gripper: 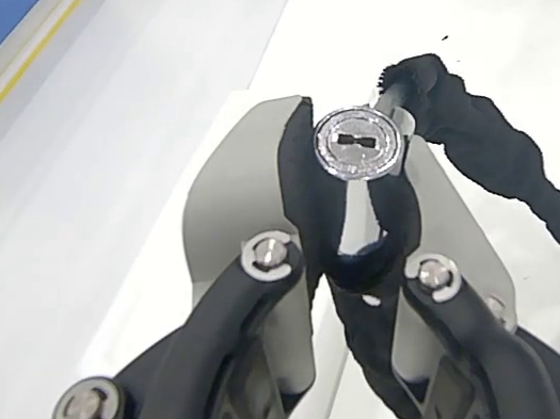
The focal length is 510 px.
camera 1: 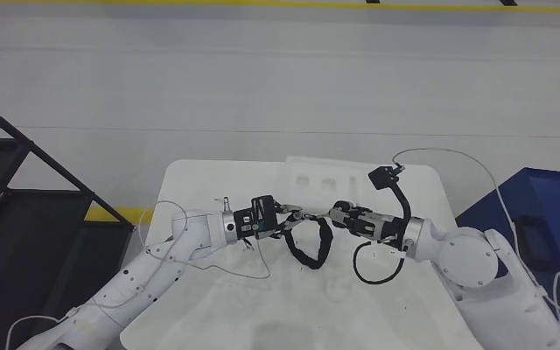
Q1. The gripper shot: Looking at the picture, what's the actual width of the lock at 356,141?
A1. About 18 millimeters.

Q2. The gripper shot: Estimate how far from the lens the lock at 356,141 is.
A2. I'd say 106 millimeters.

